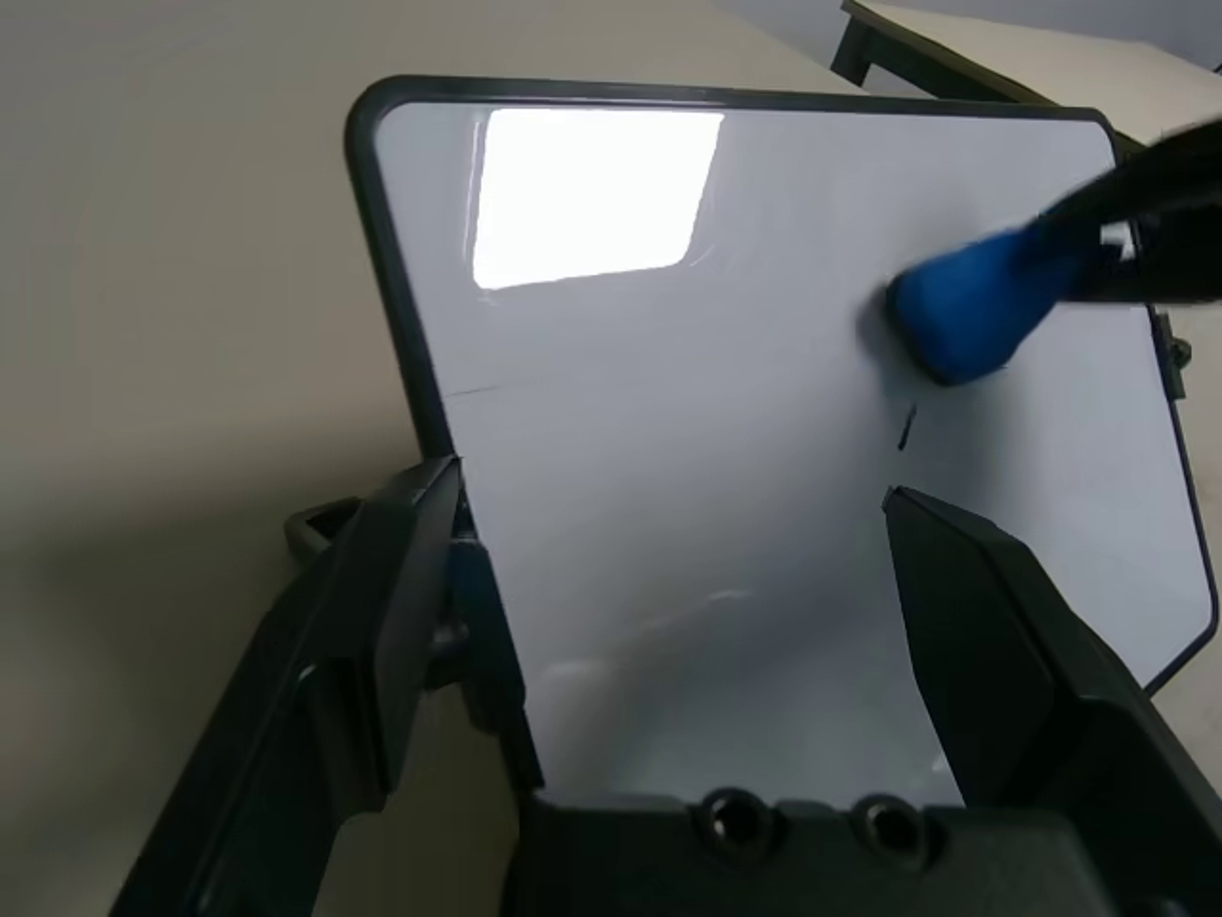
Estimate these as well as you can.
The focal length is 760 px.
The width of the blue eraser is 0.027 metres.
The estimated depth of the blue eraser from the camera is 0.179 metres.
